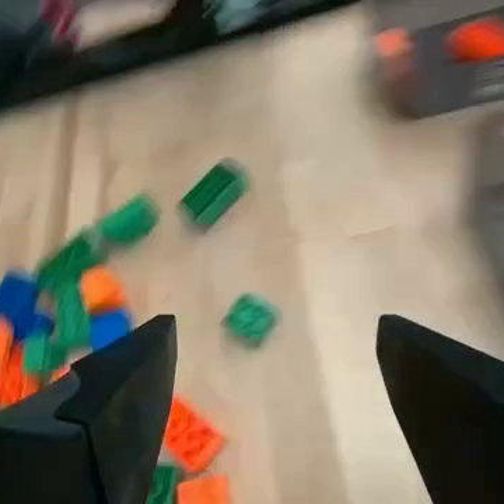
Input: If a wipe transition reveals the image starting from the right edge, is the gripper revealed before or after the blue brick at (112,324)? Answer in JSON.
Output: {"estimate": "before"}
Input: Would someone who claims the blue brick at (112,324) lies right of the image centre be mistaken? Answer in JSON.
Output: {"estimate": "yes"}
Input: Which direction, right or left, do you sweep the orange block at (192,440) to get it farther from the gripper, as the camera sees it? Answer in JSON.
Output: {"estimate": "left"}
